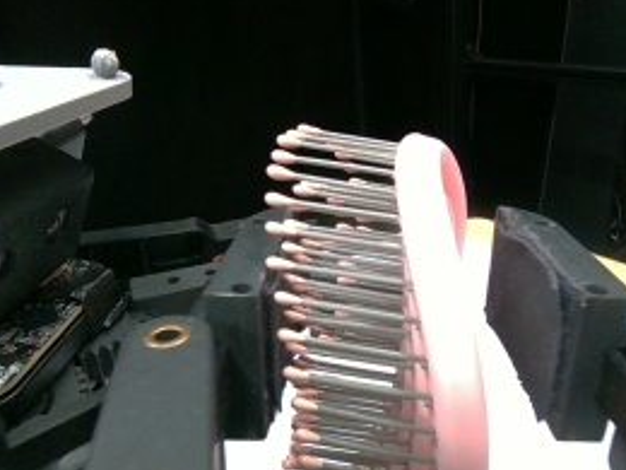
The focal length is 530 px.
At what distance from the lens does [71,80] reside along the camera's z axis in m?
0.110

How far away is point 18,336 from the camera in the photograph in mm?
118

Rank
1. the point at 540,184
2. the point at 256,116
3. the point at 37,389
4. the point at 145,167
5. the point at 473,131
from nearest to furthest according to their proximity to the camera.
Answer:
the point at 37,389
the point at 145,167
the point at 256,116
the point at 540,184
the point at 473,131

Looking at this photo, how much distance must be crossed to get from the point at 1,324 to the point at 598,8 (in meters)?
1.568

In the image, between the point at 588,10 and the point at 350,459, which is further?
the point at 588,10

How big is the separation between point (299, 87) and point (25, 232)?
1.259 metres

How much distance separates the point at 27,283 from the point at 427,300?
0.089 meters

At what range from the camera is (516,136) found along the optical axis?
1421 mm

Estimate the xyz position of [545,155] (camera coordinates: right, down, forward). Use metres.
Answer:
(0.630, -0.215, 1.371)

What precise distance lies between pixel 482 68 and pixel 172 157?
82.5 cm

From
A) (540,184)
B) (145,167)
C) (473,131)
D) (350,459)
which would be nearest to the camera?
(350,459)

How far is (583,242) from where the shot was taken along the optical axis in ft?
5.140

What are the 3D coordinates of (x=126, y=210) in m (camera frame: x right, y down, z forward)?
(-0.395, -0.051, 1.150)

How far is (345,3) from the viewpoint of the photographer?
1.305 m

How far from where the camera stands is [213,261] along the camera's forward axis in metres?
0.154

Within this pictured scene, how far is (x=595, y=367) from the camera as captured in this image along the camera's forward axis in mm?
70

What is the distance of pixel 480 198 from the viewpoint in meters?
1.600

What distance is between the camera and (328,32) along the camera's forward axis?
4.284 ft

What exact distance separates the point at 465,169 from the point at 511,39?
39.3 centimetres

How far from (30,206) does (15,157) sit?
1.4 centimetres

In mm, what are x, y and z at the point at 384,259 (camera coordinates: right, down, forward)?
(14, 5, 99)

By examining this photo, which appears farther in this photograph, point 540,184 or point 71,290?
point 540,184

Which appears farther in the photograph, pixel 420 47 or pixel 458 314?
pixel 420 47
